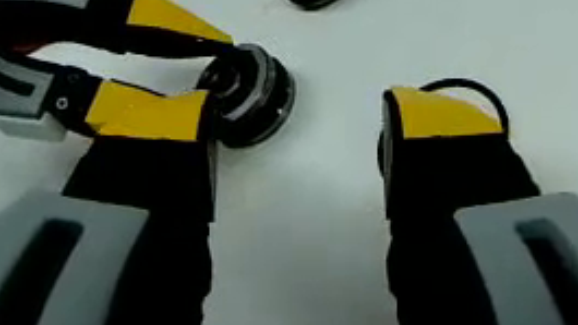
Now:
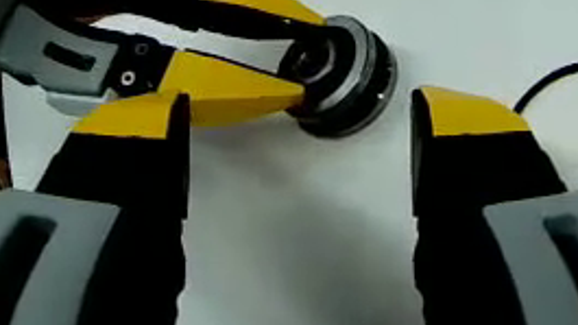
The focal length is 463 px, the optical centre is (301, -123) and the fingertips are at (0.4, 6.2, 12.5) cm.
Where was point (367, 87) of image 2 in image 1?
[267, 103]
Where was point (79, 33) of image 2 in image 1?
[19, 63]
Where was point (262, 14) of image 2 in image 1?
[181, 35]
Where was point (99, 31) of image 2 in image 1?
[36, 62]
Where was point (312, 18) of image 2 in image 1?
[224, 38]
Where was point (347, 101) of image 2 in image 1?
[249, 114]
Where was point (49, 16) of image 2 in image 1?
out of view
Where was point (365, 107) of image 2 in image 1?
[265, 121]
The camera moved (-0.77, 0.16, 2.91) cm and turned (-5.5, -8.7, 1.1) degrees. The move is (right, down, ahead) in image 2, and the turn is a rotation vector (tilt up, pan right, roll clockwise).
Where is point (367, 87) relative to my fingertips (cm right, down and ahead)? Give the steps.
Match in image 1: (267, 103)
Lens distortion: too large to triangulate
Depth: about 13.7 cm
Right of the camera: about 2.1 cm
Down from the camera: about 6.8 cm
Offset = (right, down, depth) - fingertips = (2.1, 6.8, 13.7) - (0.4, 6.2, 12.5) = (1.7, 0.6, 1.2) cm
Is that point where the fingertips would close? maybe
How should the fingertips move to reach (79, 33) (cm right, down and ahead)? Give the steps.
Match in image 1: (19, 63)
Lens distortion: too large to triangulate
Depth: about 15.5 cm
Right of the camera: about -8.5 cm
Down from the camera: about 6.0 cm
Offset = (right, down, depth) - fingertips = (-8.5, 6.0, 15.5) - (0.4, 6.2, 12.5) = (-8.9, -0.2, 3.0) cm
Is that point where the fingertips would close? no
